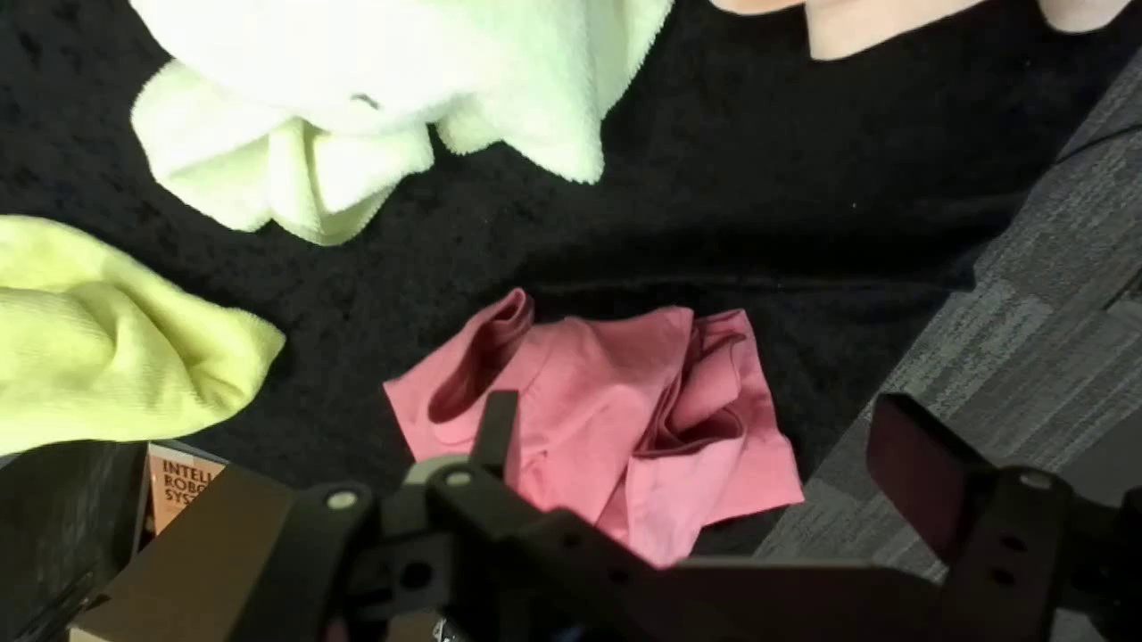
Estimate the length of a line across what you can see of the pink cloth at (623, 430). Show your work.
Real size ≈ 18.9 cm
Endpoints: (394, 408), (789, 446)
Apparent size = √((789 − 394)² + (446 − 408)²) = 397 px
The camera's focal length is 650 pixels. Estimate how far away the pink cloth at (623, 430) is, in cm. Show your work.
Distance = focal length × real size ÷ apparent size = 650 × 18.9 ÷ 397 = 30.9 cm
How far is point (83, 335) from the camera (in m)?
0.300
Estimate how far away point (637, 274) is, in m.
0.303
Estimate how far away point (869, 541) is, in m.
1.492
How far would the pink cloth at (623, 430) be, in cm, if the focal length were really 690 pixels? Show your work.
Distance = focal length × real size ÷ apparent size = 690 × 18.9 ÷ 397 = 32.8 cm
